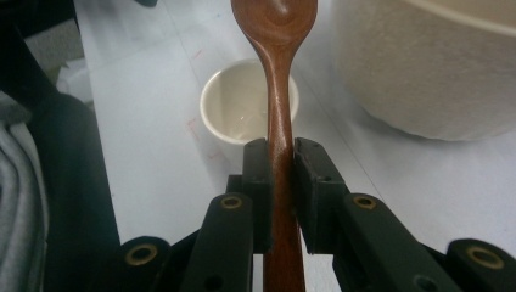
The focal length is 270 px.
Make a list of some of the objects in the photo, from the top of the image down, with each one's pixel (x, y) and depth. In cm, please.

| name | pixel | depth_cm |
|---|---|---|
| large beige bowl | [446, 69] | 12.7 |
| small white cup | [234, 101] | 20.1 |
| gray cloth | [21, 206] | 28.0 |

